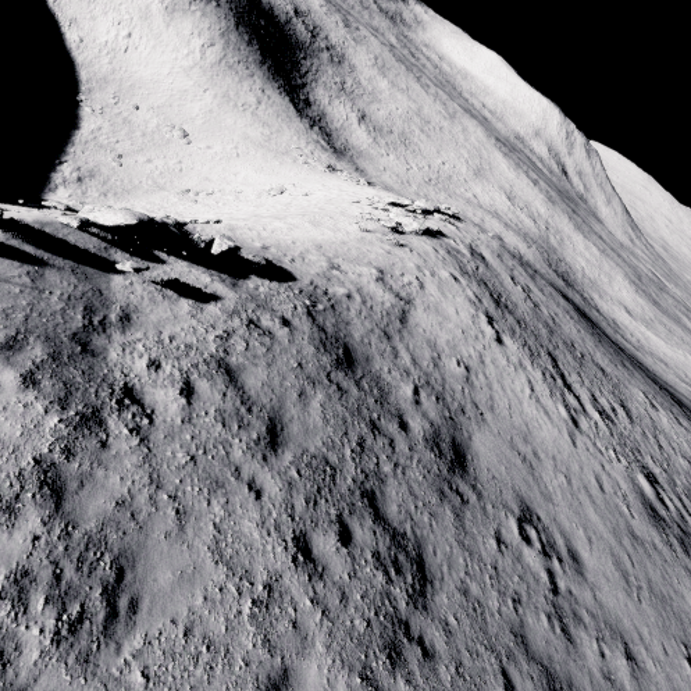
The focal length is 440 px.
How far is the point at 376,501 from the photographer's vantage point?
31.0 ft

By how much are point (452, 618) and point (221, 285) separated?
9.65 metres

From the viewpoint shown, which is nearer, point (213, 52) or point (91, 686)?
point (91, 686)

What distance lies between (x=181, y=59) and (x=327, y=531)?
2886 inches

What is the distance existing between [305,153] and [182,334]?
2203 inches

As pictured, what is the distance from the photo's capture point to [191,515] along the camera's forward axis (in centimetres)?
691

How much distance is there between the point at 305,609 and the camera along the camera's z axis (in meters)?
6.96

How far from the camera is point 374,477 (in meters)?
9.92

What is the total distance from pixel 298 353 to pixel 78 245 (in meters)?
6.09

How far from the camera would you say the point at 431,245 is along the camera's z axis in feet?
86.5

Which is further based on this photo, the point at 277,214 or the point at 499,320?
the point at 277,214

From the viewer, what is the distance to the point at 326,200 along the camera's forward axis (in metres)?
36.5

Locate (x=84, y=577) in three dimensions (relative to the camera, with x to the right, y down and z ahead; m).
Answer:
(-3.41, 3.02, 5.52)

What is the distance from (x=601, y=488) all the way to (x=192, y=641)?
15.4 metres

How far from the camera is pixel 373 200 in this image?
36.0 meters

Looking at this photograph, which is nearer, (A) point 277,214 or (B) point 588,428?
(B) point 588,428

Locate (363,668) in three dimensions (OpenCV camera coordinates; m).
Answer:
(0.28, 5.09, 6.88)

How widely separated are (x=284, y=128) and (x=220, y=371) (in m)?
63.4

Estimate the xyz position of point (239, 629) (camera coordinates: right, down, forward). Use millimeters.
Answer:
(-1531, 4090, 6207)

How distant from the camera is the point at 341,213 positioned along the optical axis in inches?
1180

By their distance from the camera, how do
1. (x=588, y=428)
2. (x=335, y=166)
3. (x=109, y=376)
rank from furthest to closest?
(x=335, y=166), (x=588, y=428), (x=109, y=376)

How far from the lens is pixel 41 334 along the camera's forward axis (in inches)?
310

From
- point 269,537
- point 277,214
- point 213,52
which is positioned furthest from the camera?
point 213,52
